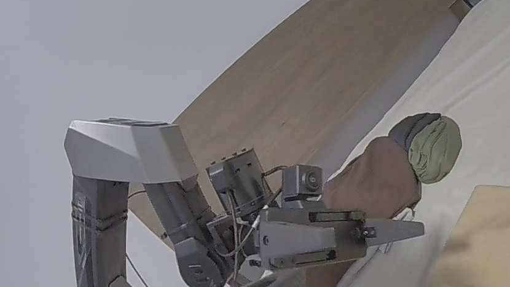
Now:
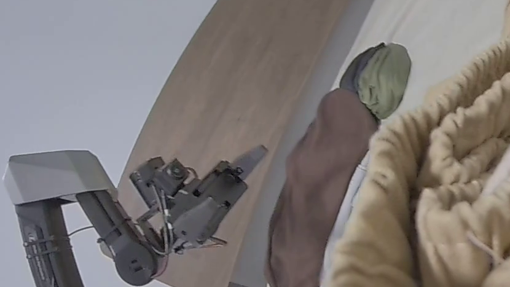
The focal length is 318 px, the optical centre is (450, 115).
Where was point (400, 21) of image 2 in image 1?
[459, 99]
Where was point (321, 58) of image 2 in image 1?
[372, 92]
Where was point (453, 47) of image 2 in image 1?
[503, 154]
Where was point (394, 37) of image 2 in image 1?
[450, 111]
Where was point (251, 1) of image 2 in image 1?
[326, 22]
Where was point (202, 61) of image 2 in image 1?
[267, 61]
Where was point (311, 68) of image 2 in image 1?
[361, 100]
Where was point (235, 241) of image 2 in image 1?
hidden
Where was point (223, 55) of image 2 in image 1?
[288, 62]
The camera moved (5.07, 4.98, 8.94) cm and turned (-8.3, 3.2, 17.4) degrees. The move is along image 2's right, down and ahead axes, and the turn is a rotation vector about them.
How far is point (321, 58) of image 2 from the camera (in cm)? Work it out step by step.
In image 1: (372, 92)
Lens distortion: too large to triangulate
Depth by eye: about 103.1 cm
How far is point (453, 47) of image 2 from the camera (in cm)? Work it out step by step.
In image 1: (503, 154)
Lens distortion: small
With the camera's turn undone = (503, 154) rotated by (8.3, -3.2, -17.4) degrees = (487, 94)
Disparity in y = 94 - 47 = 47 px
Pixels from centre = 94 - 115 = -21 px
Depth = (focal length * move down - pixels from centre * move ahead) / disparity = (318 * 4.98 - (-21) * 8.94) / 47 = (1583.64 - (-187.74)) / 47 = 1771.38 / 47 = 37.7 cm
